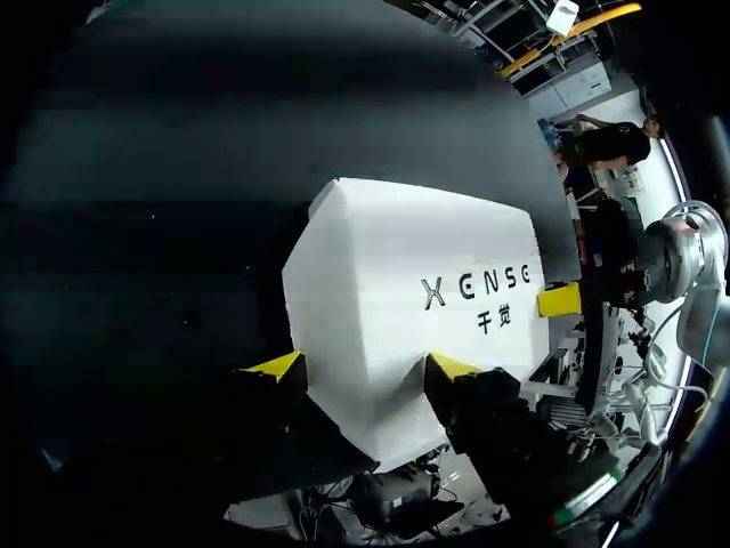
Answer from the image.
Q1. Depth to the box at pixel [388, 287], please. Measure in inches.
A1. 4 inches.

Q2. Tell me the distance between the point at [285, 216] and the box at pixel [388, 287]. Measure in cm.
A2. 7 centimeters.

